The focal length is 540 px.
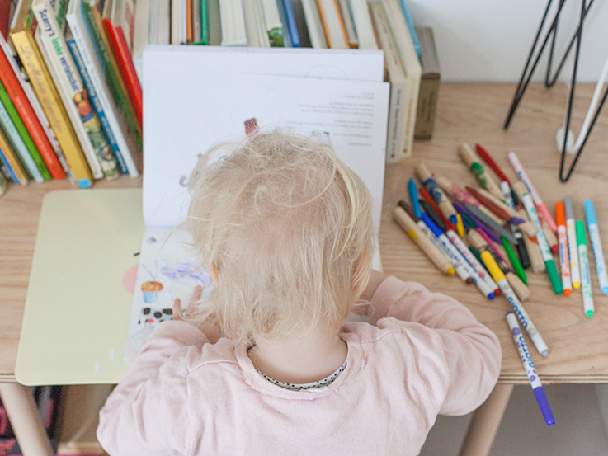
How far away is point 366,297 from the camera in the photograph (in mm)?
800

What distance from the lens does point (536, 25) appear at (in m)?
1.08

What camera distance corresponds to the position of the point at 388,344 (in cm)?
65

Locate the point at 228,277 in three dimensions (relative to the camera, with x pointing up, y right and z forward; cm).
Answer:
(-5, -8, 55)

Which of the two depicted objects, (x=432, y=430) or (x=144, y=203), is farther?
(x=432, y=430)

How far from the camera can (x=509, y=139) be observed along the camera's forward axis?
41.1 inches

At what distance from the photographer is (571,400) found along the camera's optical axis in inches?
54.3

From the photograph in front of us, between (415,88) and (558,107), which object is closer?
(415,88)

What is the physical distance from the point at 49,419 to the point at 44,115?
60cm

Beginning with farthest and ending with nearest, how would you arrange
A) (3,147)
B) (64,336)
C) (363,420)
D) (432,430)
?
1. (432,430)
2. (3,147)
3. (64,336)
4. (363,420)

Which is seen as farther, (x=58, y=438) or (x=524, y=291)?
(x=58, y=438)

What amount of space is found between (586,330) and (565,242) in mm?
155

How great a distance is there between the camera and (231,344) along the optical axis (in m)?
0.66

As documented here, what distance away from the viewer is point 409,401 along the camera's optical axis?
2.07 feet

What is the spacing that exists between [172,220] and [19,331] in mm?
279

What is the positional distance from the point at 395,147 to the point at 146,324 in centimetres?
53

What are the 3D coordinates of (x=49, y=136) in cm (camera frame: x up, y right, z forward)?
(16, -43, 91)

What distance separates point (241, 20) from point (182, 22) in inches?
3.7

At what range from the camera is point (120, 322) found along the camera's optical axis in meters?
0.79

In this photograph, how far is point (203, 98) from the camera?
33.4 inches

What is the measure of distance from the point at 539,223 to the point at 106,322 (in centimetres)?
70

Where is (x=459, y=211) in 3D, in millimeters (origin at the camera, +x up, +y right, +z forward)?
(28, 262, 914)

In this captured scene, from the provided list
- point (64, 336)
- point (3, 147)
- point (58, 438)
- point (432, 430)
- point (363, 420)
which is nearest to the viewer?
point (363, 420)
